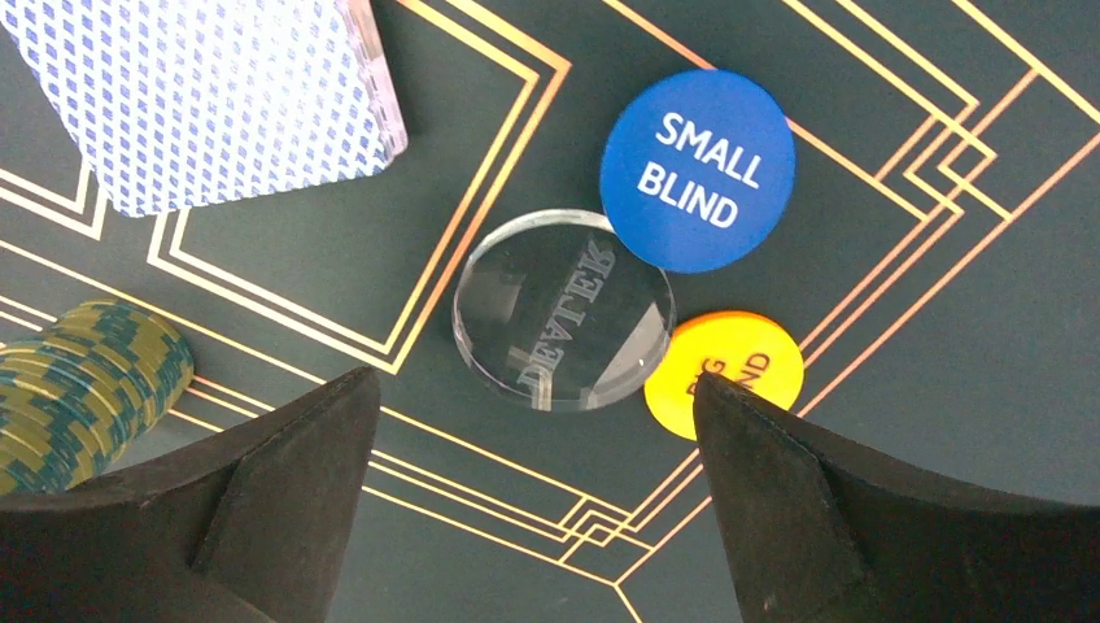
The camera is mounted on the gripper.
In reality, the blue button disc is 48 mm wide.
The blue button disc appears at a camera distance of 137 mm.
